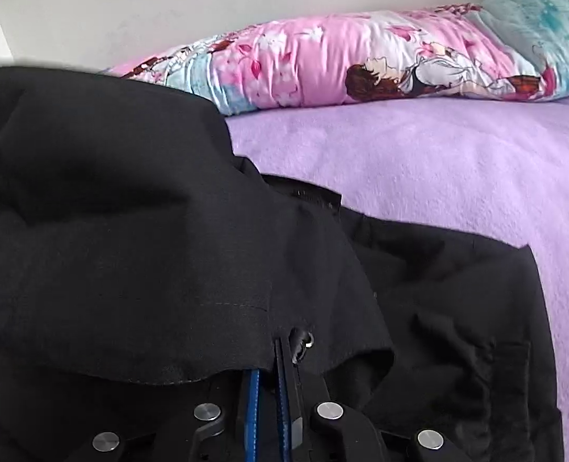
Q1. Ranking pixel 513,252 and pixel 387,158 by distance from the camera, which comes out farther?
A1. pixel 387,158

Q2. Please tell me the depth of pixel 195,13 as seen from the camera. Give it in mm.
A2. 888

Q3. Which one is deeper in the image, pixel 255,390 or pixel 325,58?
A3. pixel 325,58

